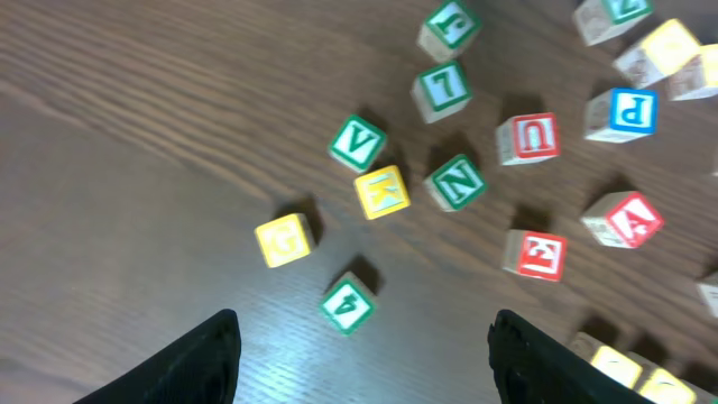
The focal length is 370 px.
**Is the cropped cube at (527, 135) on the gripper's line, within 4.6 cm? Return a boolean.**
false

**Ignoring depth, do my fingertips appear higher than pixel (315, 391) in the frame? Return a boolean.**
True.

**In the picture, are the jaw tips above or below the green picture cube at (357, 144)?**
In the picture, the jaw tips are below the green picture cube at (357, 144).

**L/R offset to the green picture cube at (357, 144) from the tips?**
0.3 cm left, more or less.

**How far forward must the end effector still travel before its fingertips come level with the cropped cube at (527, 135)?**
Around 17.4 cm to go.

